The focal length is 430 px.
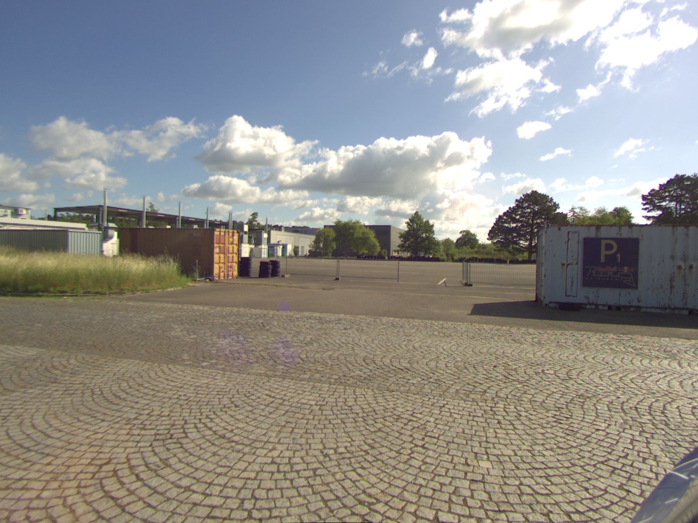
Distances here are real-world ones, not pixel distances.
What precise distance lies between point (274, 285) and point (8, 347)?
41.6ft

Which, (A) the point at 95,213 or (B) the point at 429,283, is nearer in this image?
(B) the point at 429,283

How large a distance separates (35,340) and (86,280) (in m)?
9.54

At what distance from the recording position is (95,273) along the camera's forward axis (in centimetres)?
1597

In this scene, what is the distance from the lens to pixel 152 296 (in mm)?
14363

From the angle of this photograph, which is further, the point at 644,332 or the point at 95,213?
the point at 95,213

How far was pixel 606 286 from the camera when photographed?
13521mm

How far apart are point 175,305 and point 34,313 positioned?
3.49 metres

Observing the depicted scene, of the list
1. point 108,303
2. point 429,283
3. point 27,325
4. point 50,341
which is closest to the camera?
point 50,341

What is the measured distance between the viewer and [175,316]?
10024mm

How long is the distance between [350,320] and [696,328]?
25.8 feet

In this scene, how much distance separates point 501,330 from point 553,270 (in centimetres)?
574

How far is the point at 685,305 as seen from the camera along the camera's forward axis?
1293 cm

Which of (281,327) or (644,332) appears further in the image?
(644,332)

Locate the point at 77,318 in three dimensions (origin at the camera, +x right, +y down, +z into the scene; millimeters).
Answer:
(-5909, 1203, 9246)

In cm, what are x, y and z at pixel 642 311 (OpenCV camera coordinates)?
(843, 138, 1277)

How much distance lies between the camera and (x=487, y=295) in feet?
54.9

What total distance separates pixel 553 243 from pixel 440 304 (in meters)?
4.10

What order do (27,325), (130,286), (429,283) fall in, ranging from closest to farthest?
(27,325)
(130,286)
(429,283)

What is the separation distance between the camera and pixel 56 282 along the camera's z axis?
49.4 ft

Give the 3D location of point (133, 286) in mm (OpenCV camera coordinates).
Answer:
(-8021, 908, 15844)

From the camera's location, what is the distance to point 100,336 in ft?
23.7

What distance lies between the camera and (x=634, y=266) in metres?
13.3
